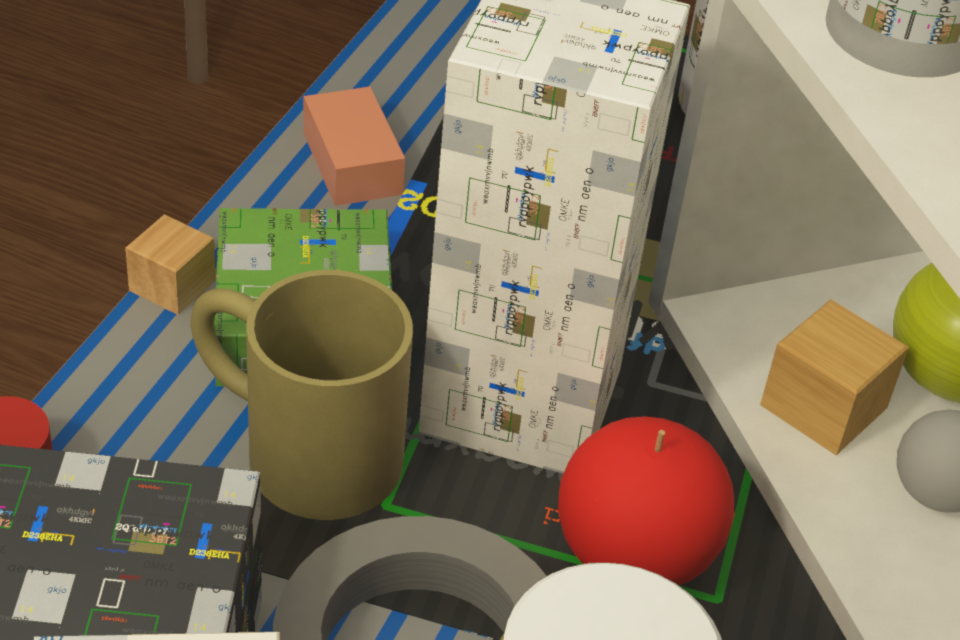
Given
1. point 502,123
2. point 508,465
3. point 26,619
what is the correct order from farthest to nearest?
point 508,465, point 502,123, point 26,619

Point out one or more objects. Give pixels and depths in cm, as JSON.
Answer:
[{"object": "box", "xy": [543, 218], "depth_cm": 65.4}]

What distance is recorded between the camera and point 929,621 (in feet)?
2.265

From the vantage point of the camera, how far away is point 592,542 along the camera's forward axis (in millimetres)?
673

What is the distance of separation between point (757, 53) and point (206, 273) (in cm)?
27.1

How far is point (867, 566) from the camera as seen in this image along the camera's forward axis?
708mm

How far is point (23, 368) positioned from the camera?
196.2 centimetres

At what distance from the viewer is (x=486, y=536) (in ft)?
2.259

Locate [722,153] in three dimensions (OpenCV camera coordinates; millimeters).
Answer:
(106, -72, 757)

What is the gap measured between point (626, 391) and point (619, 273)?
134 mm

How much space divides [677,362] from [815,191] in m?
0.100

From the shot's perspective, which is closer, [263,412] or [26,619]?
[26,619]

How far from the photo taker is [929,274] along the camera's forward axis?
0.758 m

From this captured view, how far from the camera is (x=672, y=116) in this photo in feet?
3.068

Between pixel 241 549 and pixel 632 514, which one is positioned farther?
pixel 632 514

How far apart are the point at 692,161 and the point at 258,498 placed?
0.248 metres

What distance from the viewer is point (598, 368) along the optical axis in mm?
698

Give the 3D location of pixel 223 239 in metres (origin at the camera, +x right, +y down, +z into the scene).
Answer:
(-0.116, -0.037, 0.789)
